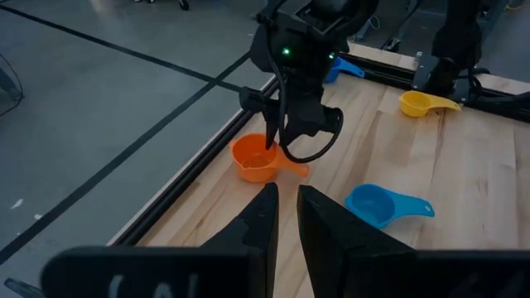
[request] Which way should the end effector shift to line up with the light blue cup @ (379, 205), left or right? Tell me briefly.
[reply] Right, judging by the image.
[request] Find the depth of the light blue cup @ (379, 205). Use cm. Tell me briefly.
[reply] That's 43.4 cm.
[request] How far apart are the jaw tips and the orange cup @ (257, 160) in cm? Tell me briefly.
[reply] 41.0 cm away.
